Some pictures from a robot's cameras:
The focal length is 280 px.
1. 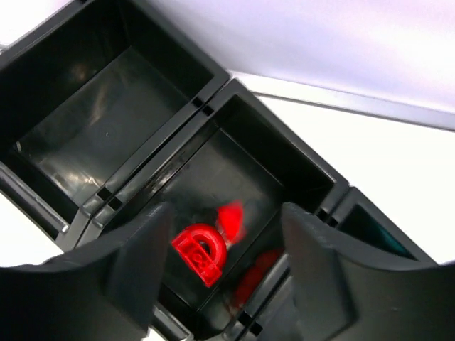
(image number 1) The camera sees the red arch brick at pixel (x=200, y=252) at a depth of 9.6 inches.
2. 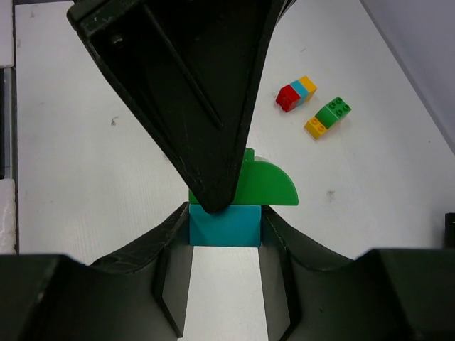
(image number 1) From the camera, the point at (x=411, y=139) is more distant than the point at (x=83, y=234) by 5.6 inches.
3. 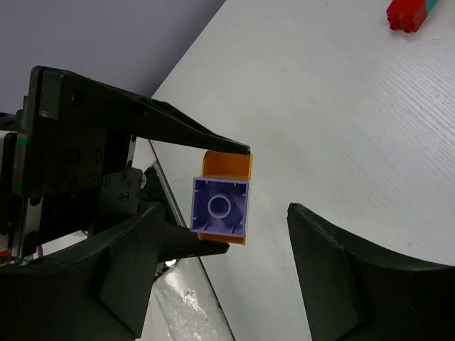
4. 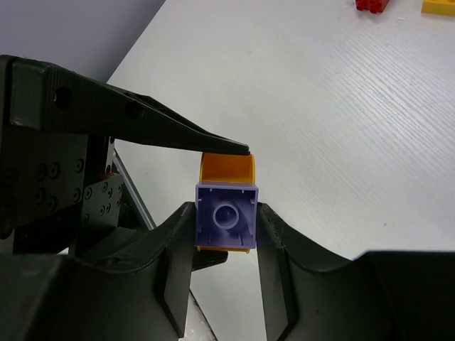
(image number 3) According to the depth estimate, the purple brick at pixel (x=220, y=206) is 6.6 inches from the camera.
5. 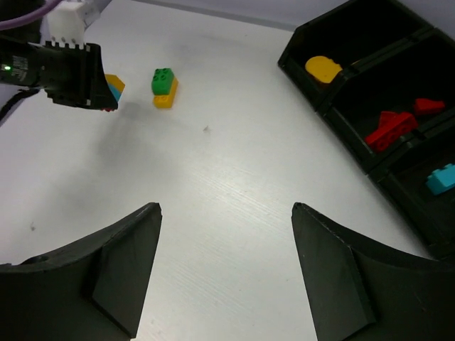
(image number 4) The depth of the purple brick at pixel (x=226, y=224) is 5.7 inches.
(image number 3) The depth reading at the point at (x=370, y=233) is 12.3 inches.
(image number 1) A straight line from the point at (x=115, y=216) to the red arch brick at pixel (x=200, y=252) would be 3.6 inches long.
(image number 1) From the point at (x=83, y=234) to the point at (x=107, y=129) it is 4.4 inches.
